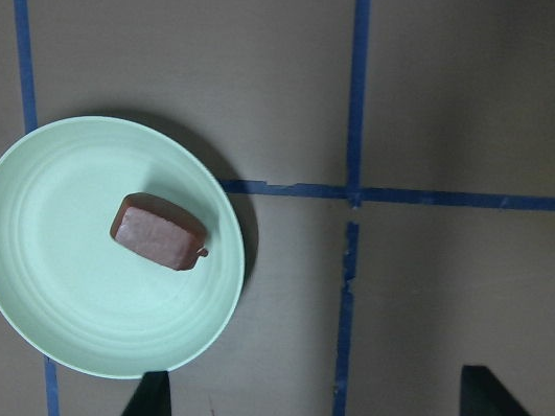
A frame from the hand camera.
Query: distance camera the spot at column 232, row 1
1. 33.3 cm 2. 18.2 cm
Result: 1.
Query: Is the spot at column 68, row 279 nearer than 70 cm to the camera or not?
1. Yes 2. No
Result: 1.
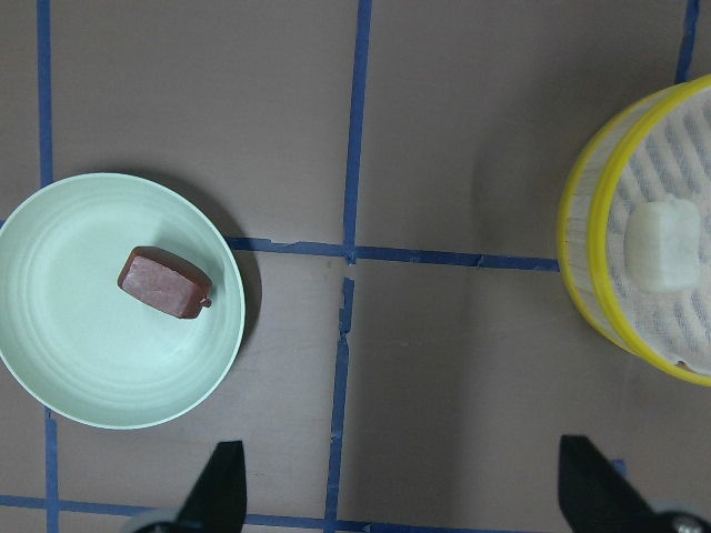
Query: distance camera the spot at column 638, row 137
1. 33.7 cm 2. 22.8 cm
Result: 1.
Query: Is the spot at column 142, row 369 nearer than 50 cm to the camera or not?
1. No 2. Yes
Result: 2.
